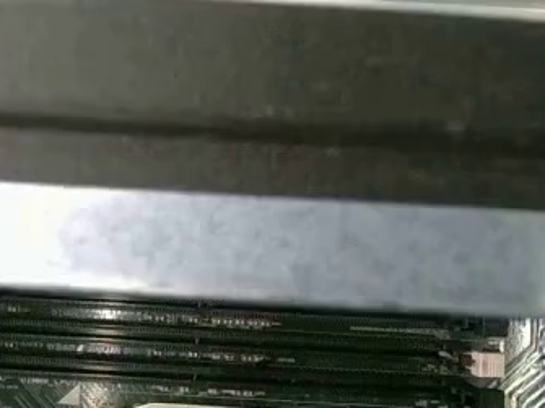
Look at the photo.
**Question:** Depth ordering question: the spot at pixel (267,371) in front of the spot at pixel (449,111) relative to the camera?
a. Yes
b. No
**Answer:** b

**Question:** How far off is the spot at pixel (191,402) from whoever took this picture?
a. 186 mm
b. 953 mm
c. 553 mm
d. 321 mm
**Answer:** a

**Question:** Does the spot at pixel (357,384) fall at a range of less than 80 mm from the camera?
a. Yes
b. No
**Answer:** b

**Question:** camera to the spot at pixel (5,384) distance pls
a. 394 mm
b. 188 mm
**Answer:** b

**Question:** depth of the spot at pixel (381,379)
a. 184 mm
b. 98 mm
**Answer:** a

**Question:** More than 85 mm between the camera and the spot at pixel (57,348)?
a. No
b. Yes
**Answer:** b

